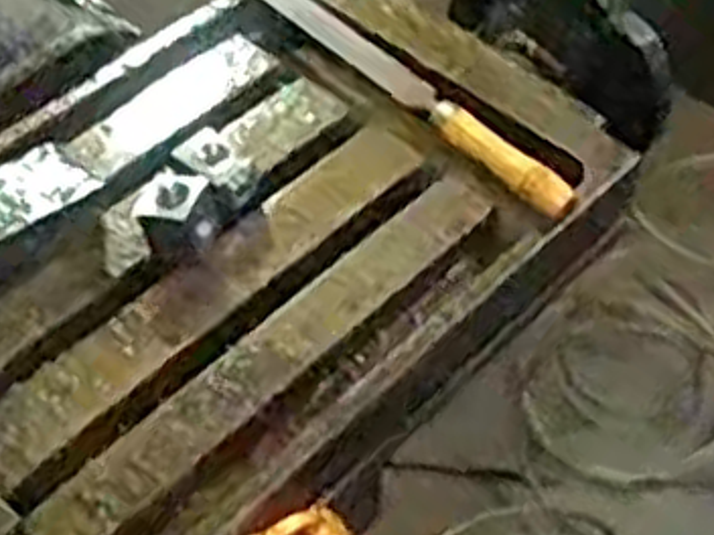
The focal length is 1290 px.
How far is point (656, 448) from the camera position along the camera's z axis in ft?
5.024

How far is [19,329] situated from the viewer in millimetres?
559

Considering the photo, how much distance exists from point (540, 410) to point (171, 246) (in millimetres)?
1030

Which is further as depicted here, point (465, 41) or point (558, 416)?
point (558, 416)

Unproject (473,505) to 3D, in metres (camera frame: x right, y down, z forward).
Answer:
(0.133, 0.270, 1.467)

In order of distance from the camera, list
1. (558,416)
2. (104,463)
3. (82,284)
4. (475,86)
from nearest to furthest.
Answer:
(104,463) → (82,284) → (475,86) → (558,416)

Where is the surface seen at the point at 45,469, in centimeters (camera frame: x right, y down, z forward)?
(-12.1, 7.9, 51.4)

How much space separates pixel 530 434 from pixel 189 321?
1.022m

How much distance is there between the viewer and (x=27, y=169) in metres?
0.578

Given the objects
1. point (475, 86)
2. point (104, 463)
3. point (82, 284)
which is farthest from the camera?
point (475, 86)

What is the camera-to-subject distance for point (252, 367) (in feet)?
1.796

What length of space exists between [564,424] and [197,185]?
1041 mm

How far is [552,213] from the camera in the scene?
59.4 centimetres

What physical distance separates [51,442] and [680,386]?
3.854 ft

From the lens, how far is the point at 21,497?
1.656 feet

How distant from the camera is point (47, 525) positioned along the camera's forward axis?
1.632 ft

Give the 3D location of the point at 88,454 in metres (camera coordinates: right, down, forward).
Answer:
(-0.106, 0.074, 0.521)

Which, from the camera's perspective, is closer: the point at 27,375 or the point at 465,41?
the point at 27,375

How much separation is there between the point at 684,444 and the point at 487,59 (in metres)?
0.980

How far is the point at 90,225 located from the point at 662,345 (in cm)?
113.1

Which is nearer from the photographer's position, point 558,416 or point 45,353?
point 45,353

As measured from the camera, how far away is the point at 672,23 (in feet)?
6.148

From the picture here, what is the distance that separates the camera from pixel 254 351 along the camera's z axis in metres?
0.550
